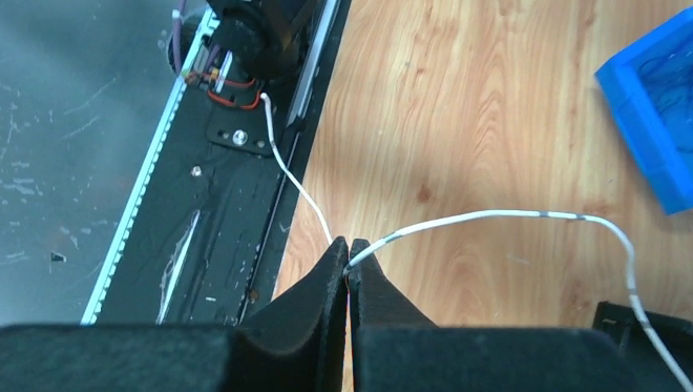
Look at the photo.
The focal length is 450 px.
Say the depth of the point at column 271, row 99. Answer: approx. 17.5in
How far is the point at column 97, row 152 from the point at column 517, row 186? Answer: approx. 15.8in
Please compute the straight-line distance between the point at column 271, row 99 and the point at column 171, row 62. Answer: approx. 4.4in
Is the point at column 482, row 129 in excess of 30in from the lens? Answer: no
Which is nearest the camera out of the point at column 657, row 47 and the point at column 171, row 62? Answer: the point at column 657, row 47
Compute the depth of the point at column 517, row 186 in camera coordinates. Answer: approx. 16.9in
